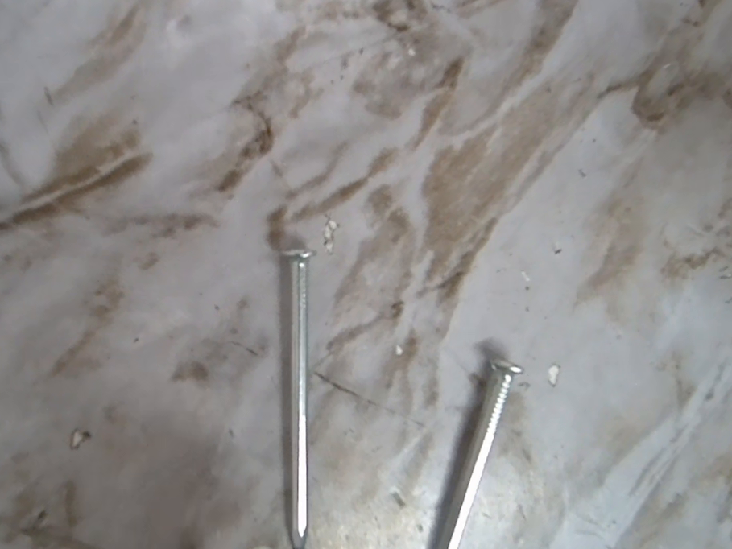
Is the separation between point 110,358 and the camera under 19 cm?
yes
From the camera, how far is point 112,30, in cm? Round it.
10 cm
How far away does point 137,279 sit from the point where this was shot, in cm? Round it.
10 cm
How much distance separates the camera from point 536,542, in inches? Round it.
5 in
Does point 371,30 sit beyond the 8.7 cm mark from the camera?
yes
